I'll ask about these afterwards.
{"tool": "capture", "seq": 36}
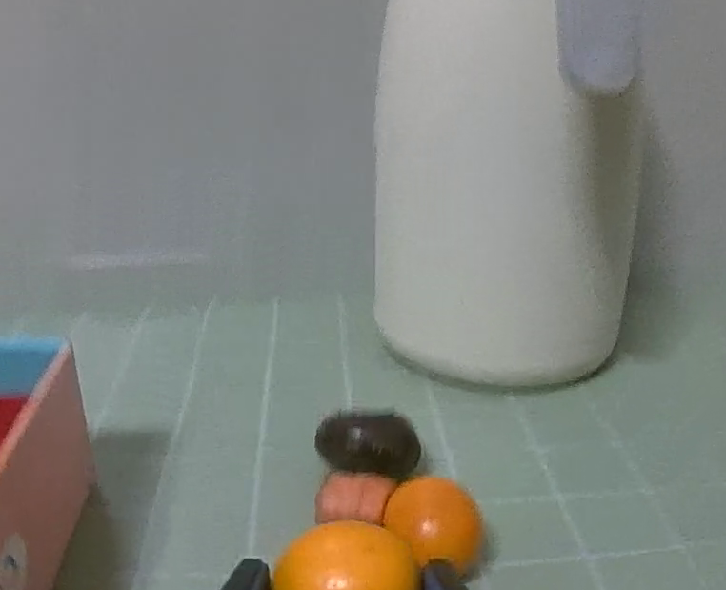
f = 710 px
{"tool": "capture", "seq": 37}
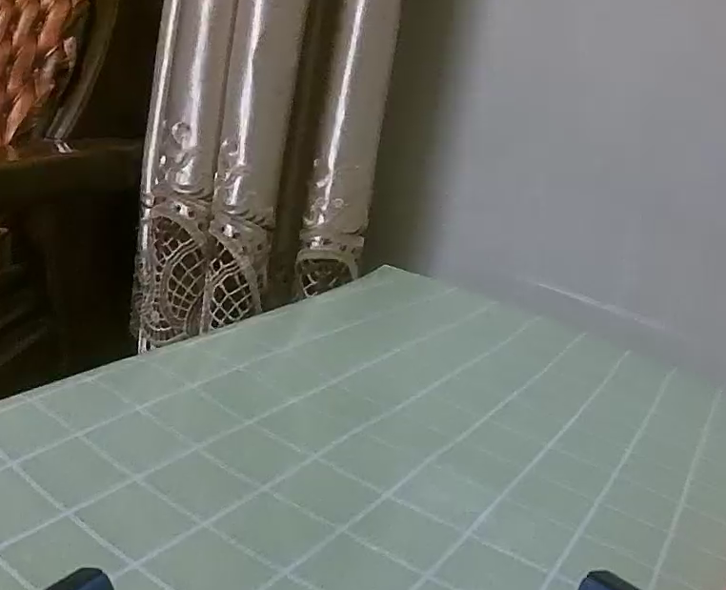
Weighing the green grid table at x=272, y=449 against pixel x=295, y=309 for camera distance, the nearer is the green grid table at x=272, y=449.
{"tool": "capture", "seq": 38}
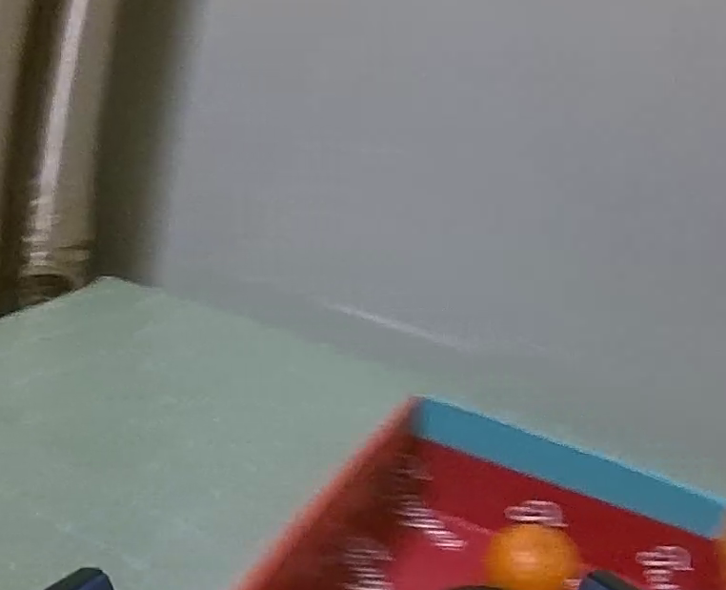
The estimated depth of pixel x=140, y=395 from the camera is 0.401 meters.
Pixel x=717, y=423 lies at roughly 0.498 meters from the camera.
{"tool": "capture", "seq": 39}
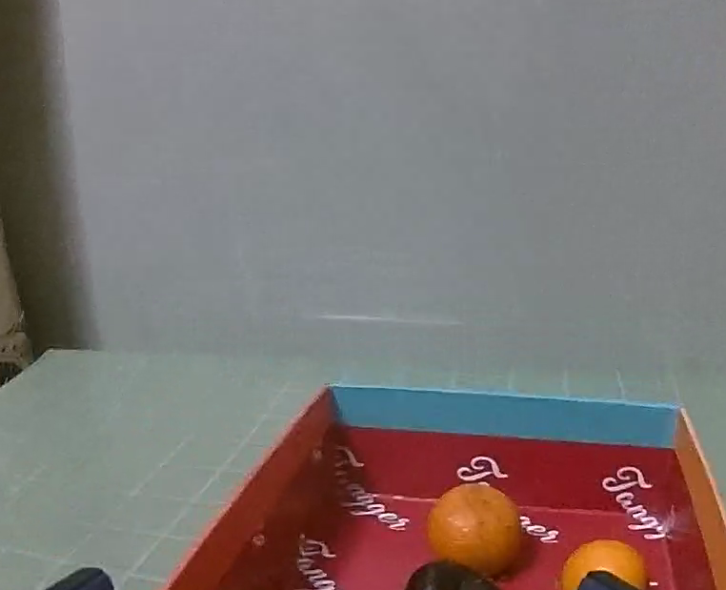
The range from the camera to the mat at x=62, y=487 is 0.358 meters.
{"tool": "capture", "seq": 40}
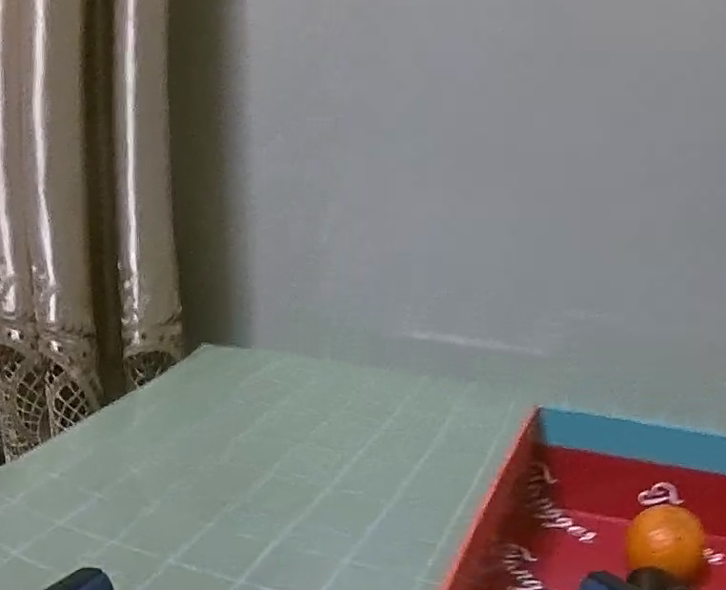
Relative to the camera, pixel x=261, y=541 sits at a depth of 0.329 meters.
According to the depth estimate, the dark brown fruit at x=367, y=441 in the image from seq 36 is 0.243 meters from the camera.
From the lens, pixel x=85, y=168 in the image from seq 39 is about 0.601 meters away.
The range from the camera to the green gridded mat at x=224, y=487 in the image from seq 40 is 0.385 meters.
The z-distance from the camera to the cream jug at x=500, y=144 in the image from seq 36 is 0.283 meters.
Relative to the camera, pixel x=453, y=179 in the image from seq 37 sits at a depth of 0.628 meters.
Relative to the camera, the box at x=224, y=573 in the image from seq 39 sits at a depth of 0.220 meters.
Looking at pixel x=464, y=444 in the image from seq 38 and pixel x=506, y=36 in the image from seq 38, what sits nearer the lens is pixel x=464, y=444 in the image from seq 38.
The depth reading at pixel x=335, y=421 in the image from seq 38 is 0.421 meters.
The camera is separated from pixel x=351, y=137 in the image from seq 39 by 0.532 meters.
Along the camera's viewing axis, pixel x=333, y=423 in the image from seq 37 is 0.332 meters out.
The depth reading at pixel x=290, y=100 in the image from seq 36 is 0.430 meters.
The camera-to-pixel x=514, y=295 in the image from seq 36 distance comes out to 0.306 meters.
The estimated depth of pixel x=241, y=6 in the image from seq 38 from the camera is 0.581 meters.
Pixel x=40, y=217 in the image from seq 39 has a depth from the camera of 0.626 meters.
